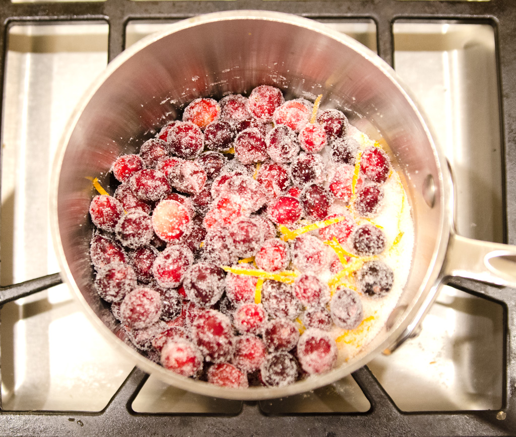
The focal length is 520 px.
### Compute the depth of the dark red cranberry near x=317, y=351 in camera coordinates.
Approx. 19.1cm

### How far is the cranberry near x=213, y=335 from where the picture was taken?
Approx. 19.1cm

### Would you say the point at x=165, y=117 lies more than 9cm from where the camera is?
Yes

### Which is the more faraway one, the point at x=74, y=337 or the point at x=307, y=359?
The point at x=74, y=337

